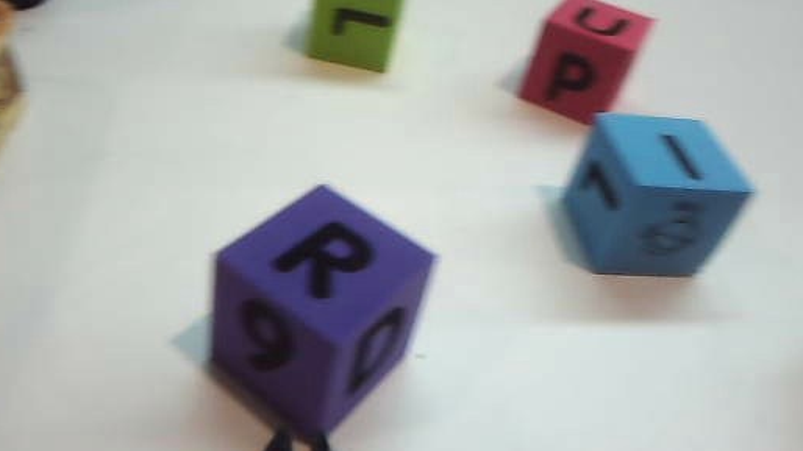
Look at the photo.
Estimate the camera's range to the red block near (589, 41).
Around 14.7 in
Determine whether the red block near (589, 41) is wider than 4 in. True or false?
False
